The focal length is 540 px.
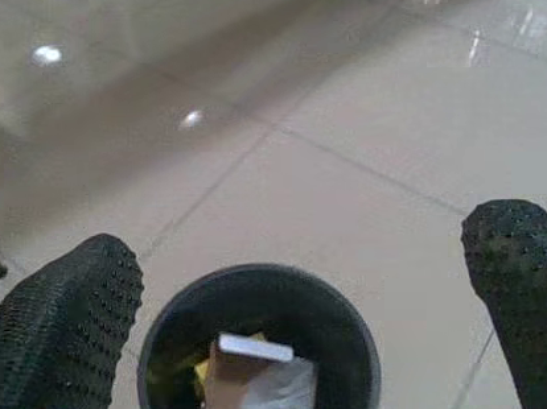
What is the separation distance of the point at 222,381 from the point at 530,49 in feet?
3.494

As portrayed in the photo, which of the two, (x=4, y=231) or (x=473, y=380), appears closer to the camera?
(x=473, y=380)

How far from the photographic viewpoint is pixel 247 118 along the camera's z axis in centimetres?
113.7

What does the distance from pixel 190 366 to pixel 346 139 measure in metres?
0.584

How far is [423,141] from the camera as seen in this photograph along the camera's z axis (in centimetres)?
109.4

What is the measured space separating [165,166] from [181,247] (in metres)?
0.193

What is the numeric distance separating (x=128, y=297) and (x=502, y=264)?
6.6 centimetres

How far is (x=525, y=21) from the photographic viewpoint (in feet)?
4.390

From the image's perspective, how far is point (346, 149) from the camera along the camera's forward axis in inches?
42.58

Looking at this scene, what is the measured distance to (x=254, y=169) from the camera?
1050 mm

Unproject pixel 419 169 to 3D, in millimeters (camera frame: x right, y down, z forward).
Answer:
(283, -66, 1050)

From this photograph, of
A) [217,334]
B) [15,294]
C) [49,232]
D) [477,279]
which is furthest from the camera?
[49,232]

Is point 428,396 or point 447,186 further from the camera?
point 447,186

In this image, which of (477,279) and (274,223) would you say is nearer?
(477,279)

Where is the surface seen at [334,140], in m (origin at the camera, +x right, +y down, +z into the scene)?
(0.124, -0.128, 1.097)

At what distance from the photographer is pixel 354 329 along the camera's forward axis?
595 mm

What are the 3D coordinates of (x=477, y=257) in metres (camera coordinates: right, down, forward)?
(0.037, 0.010, 0.097)

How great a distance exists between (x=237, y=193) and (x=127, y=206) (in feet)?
0.671

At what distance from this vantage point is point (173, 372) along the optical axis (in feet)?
2.187

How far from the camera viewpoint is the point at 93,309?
0.264 feet

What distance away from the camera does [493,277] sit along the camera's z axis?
9.2 centimetres

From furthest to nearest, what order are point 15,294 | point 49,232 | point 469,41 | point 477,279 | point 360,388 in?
1. point 469,41
2. point 49,232
3. point 360,388
4. point 477,279
5. point 15,294

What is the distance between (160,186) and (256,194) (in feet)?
0.606
